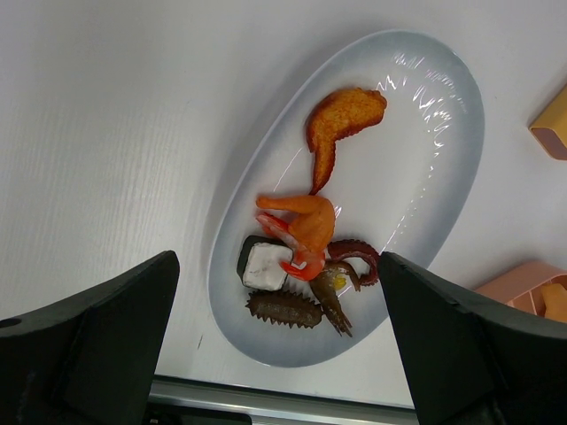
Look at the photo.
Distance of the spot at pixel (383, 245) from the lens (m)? 0.34 meters
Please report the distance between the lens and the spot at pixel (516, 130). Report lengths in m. 0.34 meters
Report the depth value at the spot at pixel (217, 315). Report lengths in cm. 30 centimeters
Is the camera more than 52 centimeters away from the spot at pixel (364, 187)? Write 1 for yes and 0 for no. 0
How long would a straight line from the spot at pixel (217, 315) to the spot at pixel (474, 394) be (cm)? 25 centimeters
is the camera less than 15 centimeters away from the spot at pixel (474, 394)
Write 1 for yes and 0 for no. 1
